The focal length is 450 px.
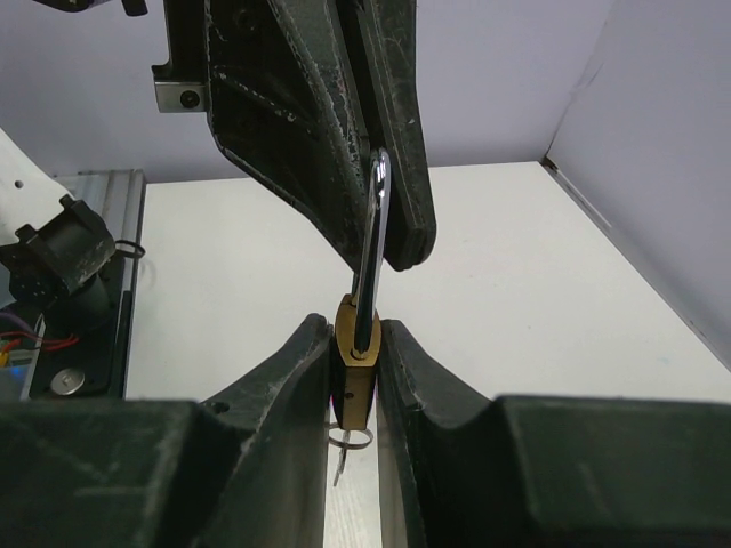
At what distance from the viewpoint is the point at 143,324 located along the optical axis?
50.4 centimetres

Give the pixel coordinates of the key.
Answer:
[342, 458]

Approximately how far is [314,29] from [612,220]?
0.785 metres

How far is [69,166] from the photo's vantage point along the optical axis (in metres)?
0.668

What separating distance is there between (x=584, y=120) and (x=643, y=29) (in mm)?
161

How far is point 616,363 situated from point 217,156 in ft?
2.104

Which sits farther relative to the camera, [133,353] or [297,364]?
[133,353]

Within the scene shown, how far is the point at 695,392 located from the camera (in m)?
0.523

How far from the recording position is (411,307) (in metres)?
0.566

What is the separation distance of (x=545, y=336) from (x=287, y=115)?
518 mm

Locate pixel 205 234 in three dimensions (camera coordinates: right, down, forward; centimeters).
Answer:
(-21.7, -4.9, 61.6)

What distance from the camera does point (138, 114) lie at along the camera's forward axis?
63.8cm

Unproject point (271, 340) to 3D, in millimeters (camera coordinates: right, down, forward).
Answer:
(-103, 80, 508)

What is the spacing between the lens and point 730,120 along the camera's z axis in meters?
0.557

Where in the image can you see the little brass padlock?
(356,383)

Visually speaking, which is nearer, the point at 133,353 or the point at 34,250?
the point at 34,250

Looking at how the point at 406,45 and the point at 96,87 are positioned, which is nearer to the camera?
the point at 406,45

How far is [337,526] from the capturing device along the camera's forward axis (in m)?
0.074

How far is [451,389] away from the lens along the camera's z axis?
7.9cm
